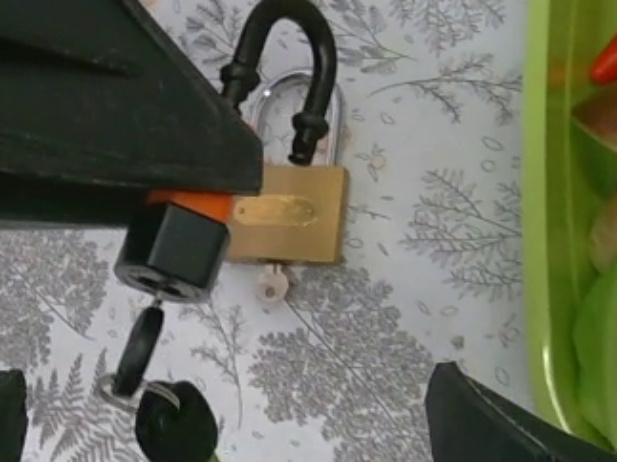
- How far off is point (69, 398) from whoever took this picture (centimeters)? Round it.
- 43 cm
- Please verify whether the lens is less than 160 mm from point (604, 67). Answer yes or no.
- No
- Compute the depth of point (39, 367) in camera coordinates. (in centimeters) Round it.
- 44 cm
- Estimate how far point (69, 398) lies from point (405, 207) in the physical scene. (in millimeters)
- 223 mm
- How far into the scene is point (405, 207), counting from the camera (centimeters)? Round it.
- 38 cm
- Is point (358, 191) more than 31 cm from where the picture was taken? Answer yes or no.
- Yes
